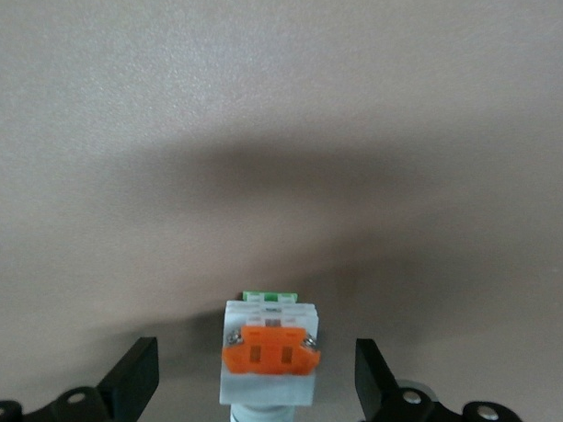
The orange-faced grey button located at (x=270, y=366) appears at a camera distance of 14 cm.
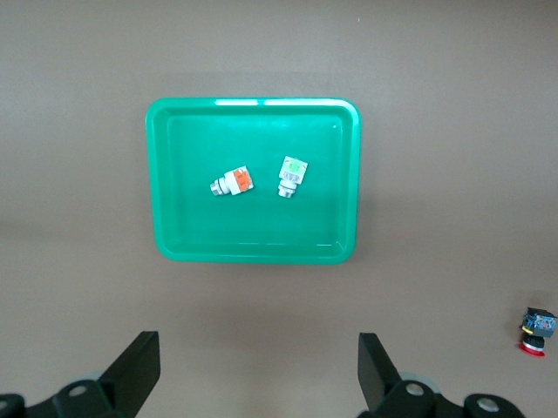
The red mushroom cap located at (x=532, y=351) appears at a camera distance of 57 cm.
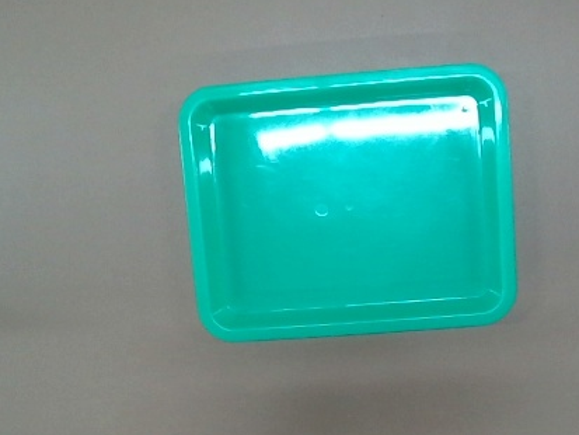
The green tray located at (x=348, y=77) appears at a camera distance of 56 cm.
